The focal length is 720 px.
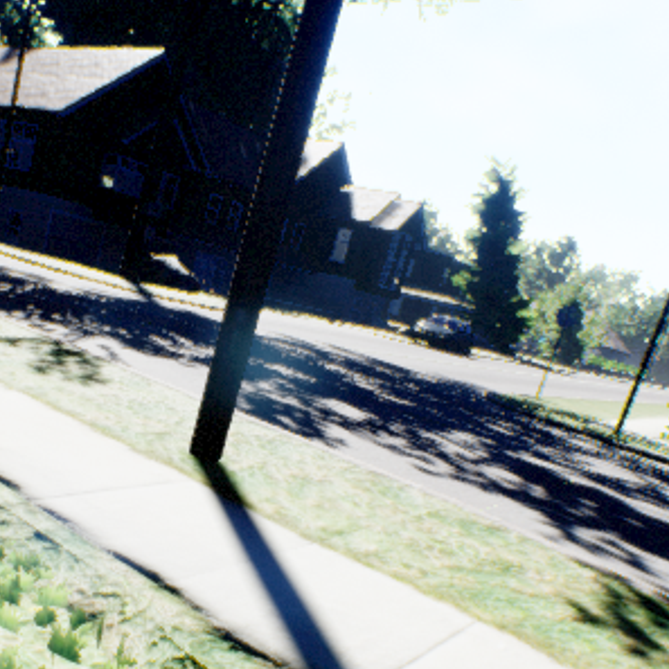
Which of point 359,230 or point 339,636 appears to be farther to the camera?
point 359,230

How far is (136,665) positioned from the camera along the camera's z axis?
6.88 feet

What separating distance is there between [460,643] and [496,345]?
59.6 metres

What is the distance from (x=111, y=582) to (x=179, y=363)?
22.2ft

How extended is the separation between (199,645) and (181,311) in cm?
1582

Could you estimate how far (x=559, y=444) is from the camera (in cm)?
1159

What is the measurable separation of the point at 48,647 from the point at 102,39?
63.4m

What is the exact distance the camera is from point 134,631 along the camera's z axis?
224 cm

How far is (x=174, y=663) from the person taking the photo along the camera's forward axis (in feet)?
6.91

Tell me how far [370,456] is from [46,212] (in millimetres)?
28887

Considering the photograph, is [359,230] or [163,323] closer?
[163,323]

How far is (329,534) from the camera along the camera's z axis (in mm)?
3768

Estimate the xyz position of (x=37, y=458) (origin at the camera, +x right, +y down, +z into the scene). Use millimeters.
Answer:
(-1576, 652, 3556)

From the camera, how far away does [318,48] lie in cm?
440

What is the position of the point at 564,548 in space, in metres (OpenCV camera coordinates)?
(1.55, 1.52, 5.30)

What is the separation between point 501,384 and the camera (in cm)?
2313

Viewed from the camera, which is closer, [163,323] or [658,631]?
[658,631]

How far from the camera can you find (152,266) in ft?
87.8

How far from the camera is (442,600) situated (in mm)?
3338

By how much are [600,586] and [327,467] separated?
187 centimetres

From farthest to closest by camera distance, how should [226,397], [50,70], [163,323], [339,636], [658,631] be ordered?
1. [50,70]
2. [163,323]
3. [226,397]
4. [658,631]
5. [339,636]

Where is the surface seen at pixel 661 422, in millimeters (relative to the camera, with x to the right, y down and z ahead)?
(9136, 2756, 23192)

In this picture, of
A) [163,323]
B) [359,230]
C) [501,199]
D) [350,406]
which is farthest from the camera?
[501,199]
